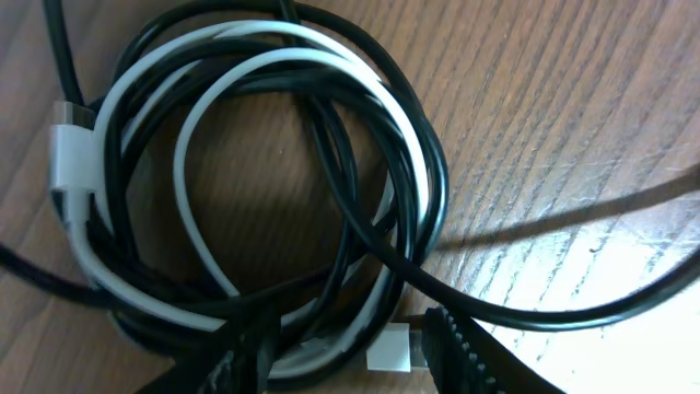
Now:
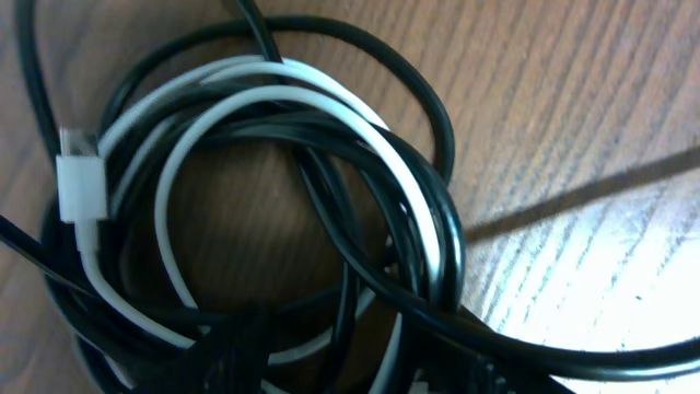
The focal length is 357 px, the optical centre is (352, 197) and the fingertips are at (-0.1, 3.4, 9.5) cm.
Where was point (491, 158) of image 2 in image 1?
[473, 126]
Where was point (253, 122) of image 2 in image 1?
[269, 75]
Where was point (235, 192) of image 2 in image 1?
[243, 150]
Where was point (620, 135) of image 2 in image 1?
[584, 109]
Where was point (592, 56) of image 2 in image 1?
[563, 39]
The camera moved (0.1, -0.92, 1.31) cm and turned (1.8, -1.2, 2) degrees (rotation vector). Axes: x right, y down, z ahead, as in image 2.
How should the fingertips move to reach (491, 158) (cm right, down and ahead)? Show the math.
Match in image 1: (473, 126)
Lens distortion: small
With the camera's turn undone = (473, 126) rotated by (-1.8, 1.2, -2) degrees = (478, 133)
Disparity in y = 133 - 158 = -25 px
Pixels from centre = 133 - 197 = -64 px
Depth = (focal length * move down - pixels from centre * move ahead) / disparity = (357 * (-0.92) - (-64) * 1.31) / (-25) = (-328.44 - (-83.84)) / (-25) = -244.6 / (-25) = 9.8 cm
Right of the camera = (x - centre x) * depth / focal length = (491 - 352) * 9.8 / 357 = 3.8 cm
Down from the camera = (y - centre y) * depth / focal length = (158 - 197) * 9.8 / 357 = -1.1 cm
Offset = (right, down, depth) - fingertips = (3.8, -1.1, 9.8) - (-0.1, 3.4, 9.5) = (3.9, -4.5, 0.3) cm
Between the fingers? no
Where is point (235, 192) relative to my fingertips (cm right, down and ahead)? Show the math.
Match in image 1: (243, 150)
Lens distortion: small
With the camera's turn undone = (243, 150) rotated by (-1.8, 1.2, -2) degrees = (250, 165)
Disparity in y = 165 - 192 = -27 px
Pixels from centre = 165 - 197 = -32 px
Depth = (focal length * move down - pixels from centre * move ahead) / disparity = (357 * (-0.92) - (-32) * 1.31) / (-27) = (-328.44 - (-41.92)) / (-27) = -286.52 / (-27) = 10.6 cm
Right of the camera = (x - centre x) * depth / focal length = (235 - 352) * 10.6 / 357 = -3.5 cm
Down from the camera = (y - centre y) * depth / focal length = (192 - 197) * 10.6 / 357 = -0.1 cm
Offset = (right, down, depth) - fingertips = (-3.5, -0.1, 10.6) - (-0.1, 3.4, 9.5) = (-3.4, -3.5, 1.1) cm
Between the fingers? no
